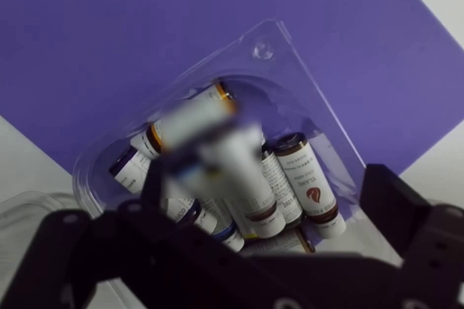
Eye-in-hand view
Operator: I'm curious how wide the bottle label at <299, 162> is. (Unit: m)
Robot: 0.024 metres
Operator: Quick one: depth of the bottle label at <299, 162>?
a. 0.246 metres
b. 0.679 metres
c. 1.129 metres
d. 0.409 metres
Robot: a. 0.246 metres
